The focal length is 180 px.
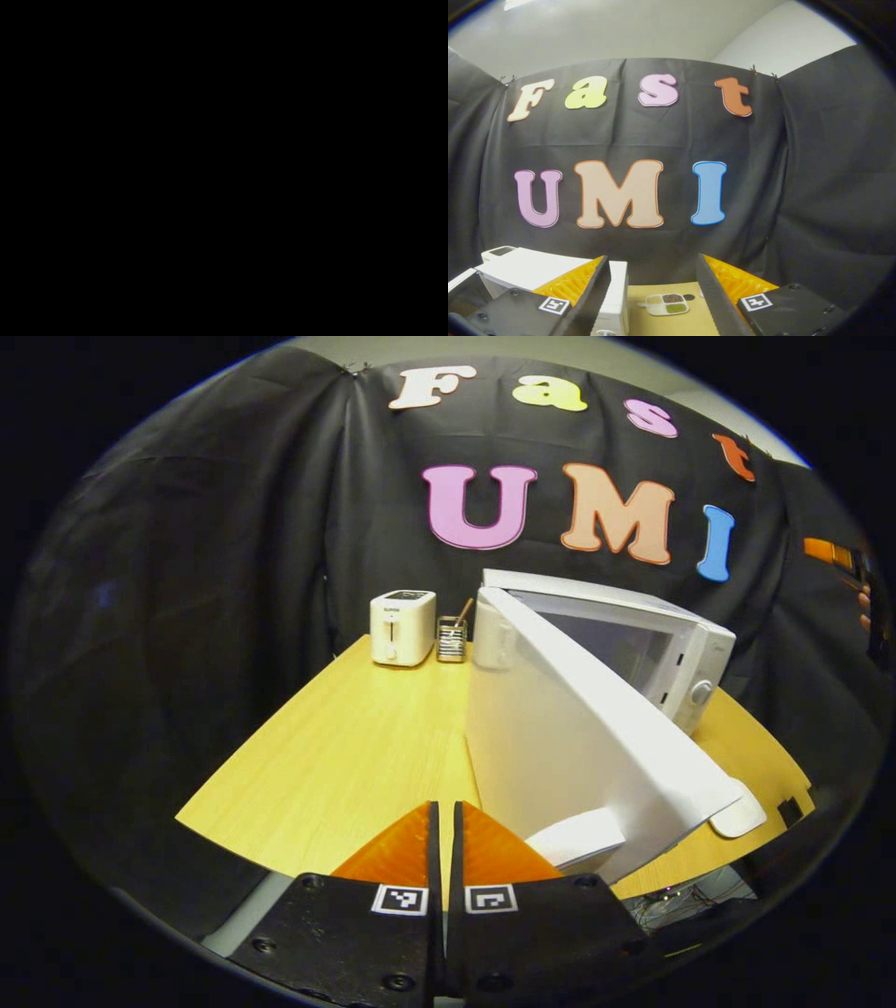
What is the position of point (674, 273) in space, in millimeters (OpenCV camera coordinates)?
(26, 564, 712)

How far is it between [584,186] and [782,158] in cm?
98.9

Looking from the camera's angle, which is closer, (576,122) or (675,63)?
(576,122)

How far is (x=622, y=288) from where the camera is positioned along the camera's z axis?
0.331m

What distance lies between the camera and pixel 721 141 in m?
0.814

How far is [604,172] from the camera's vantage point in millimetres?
701

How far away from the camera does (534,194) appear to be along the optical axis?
0.628 metres

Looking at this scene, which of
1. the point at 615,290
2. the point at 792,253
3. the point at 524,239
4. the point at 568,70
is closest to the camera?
the point at 615,290

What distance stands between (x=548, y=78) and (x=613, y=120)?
22.72 inches

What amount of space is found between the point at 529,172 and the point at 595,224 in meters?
0.427

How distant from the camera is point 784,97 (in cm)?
84.5

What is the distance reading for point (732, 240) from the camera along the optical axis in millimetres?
773

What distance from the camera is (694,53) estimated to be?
1.688 meters

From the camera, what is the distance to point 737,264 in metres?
0.789

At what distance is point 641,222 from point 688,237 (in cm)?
22.8

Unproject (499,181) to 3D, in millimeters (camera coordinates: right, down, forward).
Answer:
(-868, 51, 588)

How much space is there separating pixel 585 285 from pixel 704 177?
726 millimetres

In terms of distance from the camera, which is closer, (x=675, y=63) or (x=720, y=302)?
(x=720, y=302)

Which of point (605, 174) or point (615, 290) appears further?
point (605, 174)

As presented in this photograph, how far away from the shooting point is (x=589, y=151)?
2.304ft

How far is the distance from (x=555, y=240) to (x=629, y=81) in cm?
93.4

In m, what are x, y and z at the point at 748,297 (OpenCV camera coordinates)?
(0.043, 0.074, 0.063)

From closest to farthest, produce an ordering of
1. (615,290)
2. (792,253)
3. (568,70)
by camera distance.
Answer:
(615,290) < (792,253) < (568,70)
